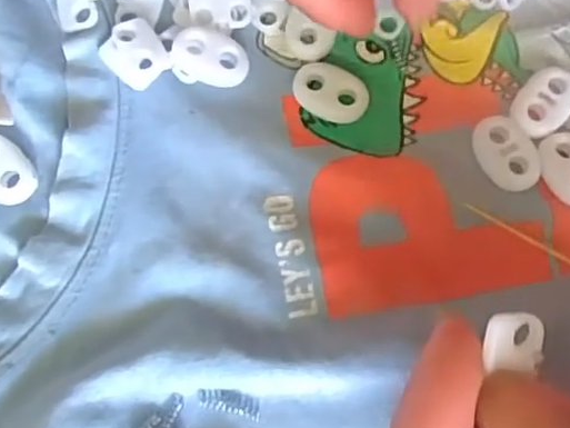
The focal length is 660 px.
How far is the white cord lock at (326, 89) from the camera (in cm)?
19.1
